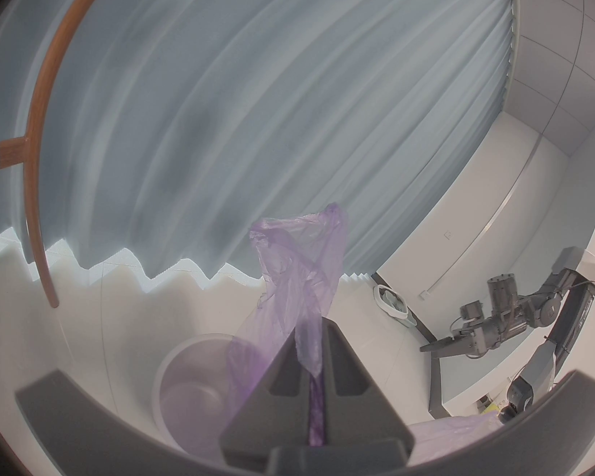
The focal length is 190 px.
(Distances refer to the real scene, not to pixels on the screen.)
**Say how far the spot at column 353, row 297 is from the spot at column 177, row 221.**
130.2cm

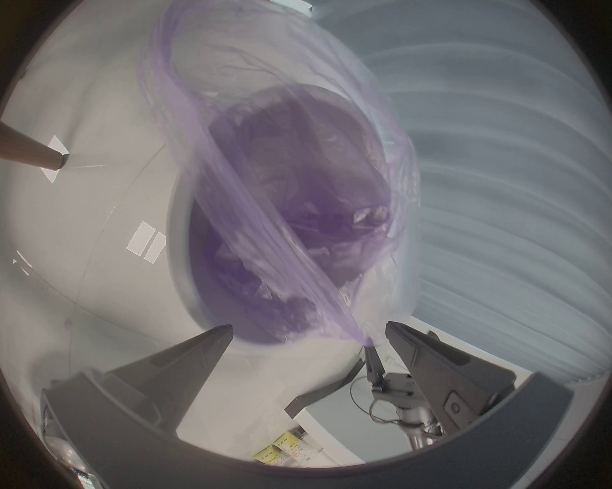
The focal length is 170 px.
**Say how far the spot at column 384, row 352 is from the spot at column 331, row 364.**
92.9cm

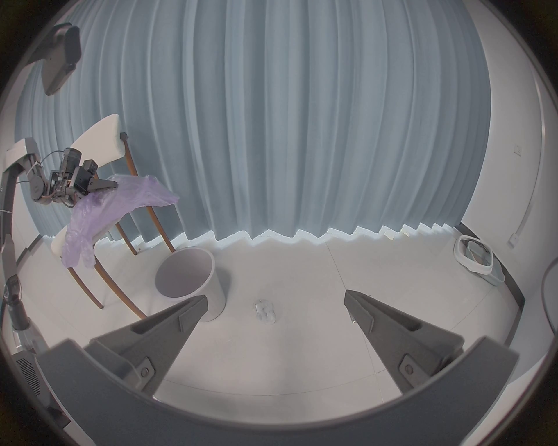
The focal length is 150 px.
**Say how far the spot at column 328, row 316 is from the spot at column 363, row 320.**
57.2cm

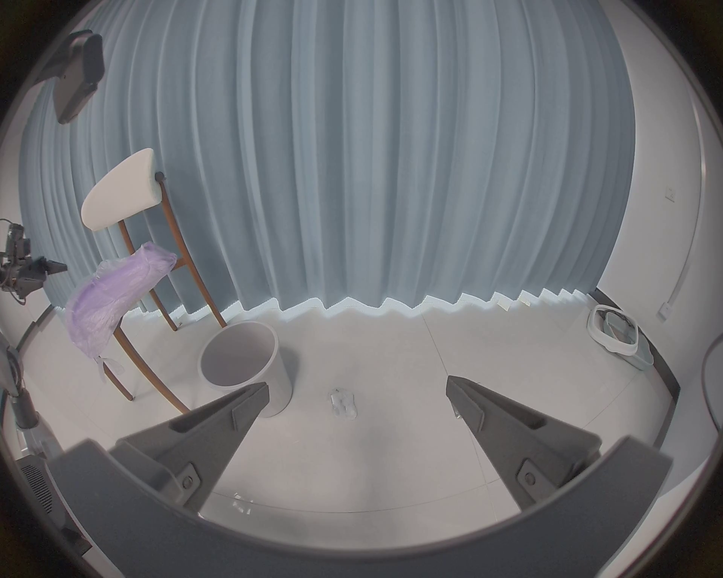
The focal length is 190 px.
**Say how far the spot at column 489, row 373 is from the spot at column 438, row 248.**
53.7cm

